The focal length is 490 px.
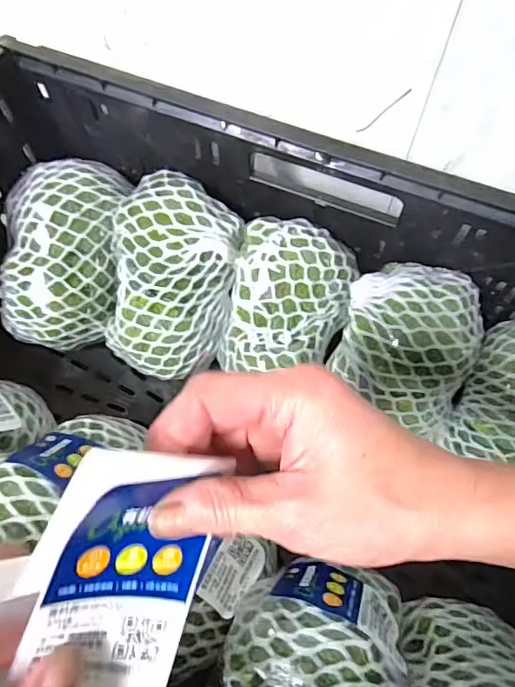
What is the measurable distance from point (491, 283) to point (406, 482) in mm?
288

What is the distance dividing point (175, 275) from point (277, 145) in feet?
0.433

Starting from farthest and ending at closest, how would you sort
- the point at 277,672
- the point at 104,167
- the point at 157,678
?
1. the point at 104,167
2. the point at 277,672
3. the point at 157,678

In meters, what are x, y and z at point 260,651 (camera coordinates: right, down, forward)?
(0.002, 0.181, 0.288)

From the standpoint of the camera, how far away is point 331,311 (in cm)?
41.5

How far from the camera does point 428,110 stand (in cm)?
37.8

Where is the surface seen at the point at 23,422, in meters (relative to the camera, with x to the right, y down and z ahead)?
(-0.196, 0.066, 0.410)

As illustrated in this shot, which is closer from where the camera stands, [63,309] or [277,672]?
[277,672]

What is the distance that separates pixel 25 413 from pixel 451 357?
352 millimetres

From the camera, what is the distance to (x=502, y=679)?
28.5 cm

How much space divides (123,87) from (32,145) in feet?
0.404

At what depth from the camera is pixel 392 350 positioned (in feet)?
1.242

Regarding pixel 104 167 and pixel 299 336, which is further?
pixel 104 167

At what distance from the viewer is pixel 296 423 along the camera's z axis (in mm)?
176

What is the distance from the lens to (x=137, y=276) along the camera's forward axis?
42.0cm

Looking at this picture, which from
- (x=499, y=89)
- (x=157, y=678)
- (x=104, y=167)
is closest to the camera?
(x=157, y=678)

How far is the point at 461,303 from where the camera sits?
0.382m

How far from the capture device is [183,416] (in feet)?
0.610

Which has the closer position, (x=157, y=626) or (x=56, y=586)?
(x=56, y=586)

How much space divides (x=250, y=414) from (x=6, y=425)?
285mm

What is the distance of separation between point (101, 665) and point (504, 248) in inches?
14.34

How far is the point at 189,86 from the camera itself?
0.435 metres

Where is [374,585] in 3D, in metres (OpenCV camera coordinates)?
(0.085, 0.177, 0.357)
